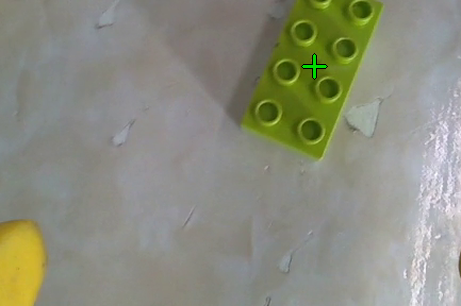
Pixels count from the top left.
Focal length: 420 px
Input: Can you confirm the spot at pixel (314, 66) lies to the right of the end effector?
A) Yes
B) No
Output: A
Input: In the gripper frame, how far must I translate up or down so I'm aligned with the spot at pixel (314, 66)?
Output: 1.5 cm up
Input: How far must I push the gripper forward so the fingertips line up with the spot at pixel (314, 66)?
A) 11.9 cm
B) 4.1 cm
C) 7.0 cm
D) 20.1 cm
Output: C
